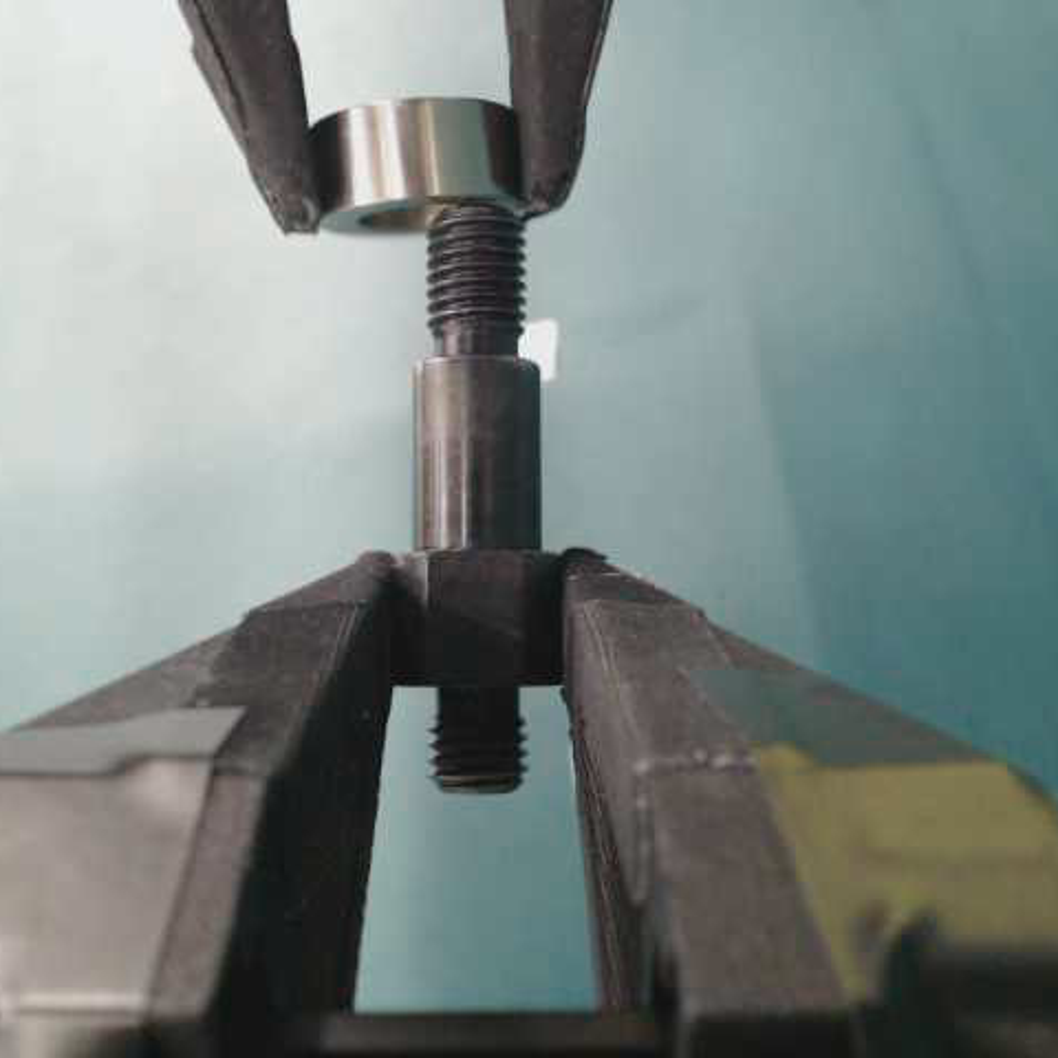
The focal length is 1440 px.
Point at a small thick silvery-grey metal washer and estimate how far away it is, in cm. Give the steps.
Position in the image: (397, 159)
Edge pixels: (319, 173), (519, 155)
Apparent span = √((519 - 319)² + (173 - 155)²) = 201 px
True span ≈ 2.2 cm
Distance = focal length × true span / apparent span = 1440 × 2.2 / 201 = 15.8 cm
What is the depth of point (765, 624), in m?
0.267
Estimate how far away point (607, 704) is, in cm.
11.7
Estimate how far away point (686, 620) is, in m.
0.126
